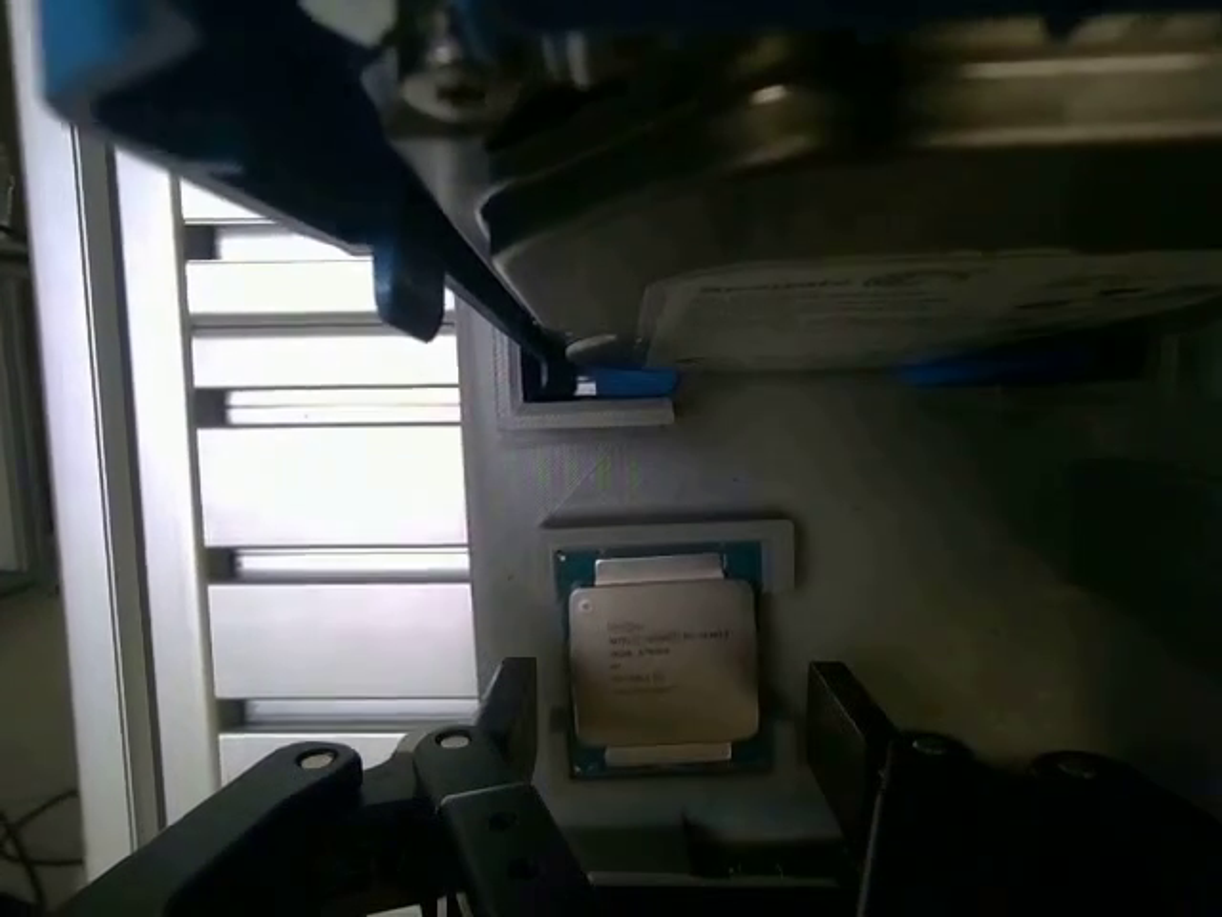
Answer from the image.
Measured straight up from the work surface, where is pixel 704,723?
around 17 mm

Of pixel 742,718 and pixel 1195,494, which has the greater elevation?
pixel 1195,494

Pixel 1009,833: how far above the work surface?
around 93 mm

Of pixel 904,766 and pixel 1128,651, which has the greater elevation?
pixel 904,766

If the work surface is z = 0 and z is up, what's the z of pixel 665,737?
around 17 mm

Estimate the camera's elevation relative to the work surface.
around 180 mm

